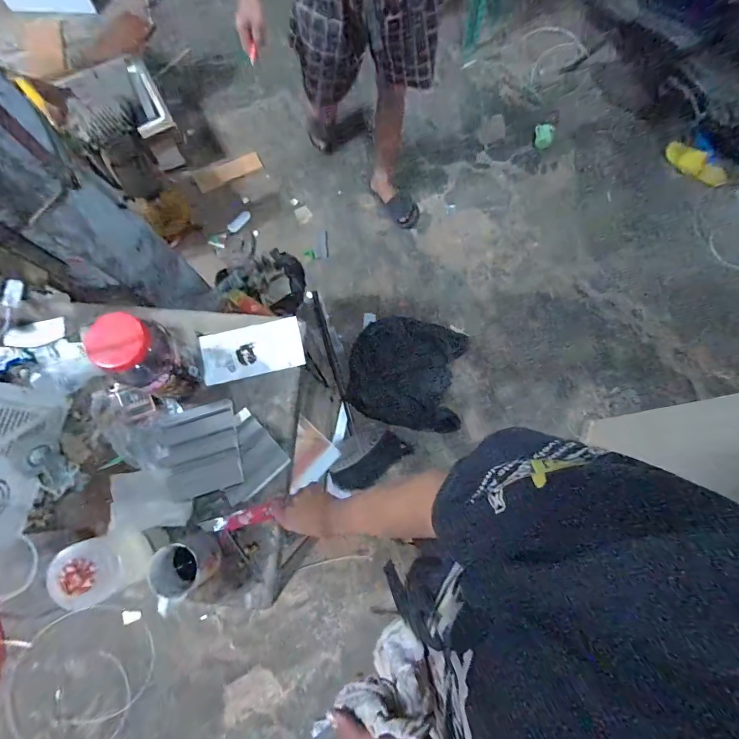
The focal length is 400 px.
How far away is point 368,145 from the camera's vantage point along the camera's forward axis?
5.143ft

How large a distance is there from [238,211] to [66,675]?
5.705 feet

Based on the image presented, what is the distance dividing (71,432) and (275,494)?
1.319ft

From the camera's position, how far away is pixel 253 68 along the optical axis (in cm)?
161.6

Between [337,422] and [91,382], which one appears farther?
[337,422]

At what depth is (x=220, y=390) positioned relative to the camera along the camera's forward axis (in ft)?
2.542

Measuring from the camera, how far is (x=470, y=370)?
4.785ft

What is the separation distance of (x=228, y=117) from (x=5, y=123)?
135.6cm

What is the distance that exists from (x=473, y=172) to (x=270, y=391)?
4.426 feet

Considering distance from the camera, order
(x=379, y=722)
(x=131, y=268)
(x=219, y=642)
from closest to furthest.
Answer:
(x=379, y=722), (x=131, y=268), (x=219, y=642)

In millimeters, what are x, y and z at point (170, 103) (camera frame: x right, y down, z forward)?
(-867, -1156, 1722)

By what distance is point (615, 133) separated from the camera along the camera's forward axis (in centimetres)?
152.7

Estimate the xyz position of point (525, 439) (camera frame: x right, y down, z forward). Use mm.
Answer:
(150, 67, 380)

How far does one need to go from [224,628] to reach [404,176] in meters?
1.733

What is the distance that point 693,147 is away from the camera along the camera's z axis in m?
1.669

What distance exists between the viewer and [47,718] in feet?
3.963

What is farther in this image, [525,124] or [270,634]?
[525,124]

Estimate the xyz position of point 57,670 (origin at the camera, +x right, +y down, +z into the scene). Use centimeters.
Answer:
(-98.1, 94.6, 124.5)

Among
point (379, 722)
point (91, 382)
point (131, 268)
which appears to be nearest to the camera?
point (379, 722)

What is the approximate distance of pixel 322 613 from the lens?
130.1cm

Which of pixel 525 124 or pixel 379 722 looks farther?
pixel 525 124

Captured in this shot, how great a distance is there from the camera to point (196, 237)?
1.565 metres

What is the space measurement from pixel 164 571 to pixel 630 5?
92.48 inches
